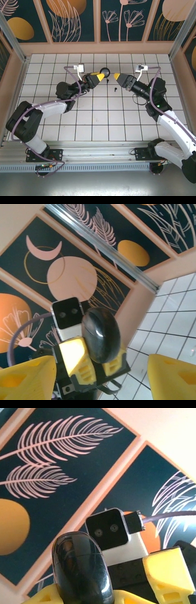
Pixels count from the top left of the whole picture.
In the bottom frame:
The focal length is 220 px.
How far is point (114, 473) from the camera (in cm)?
70.6
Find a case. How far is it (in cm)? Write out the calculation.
Location: (84, 593)
Opposite edges: (60, 595), (111, 584)
Apparent size = √((111 − 60)² + (595 − 584)²) = 52 px
Physical size ≈ 1.9 cm
Distance from the camera = focal length × physical size ÷ apparent size = 220 × 1.9 ÷ 52 = 8.0 cm
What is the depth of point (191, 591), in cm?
14.5
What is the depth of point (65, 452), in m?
0.701
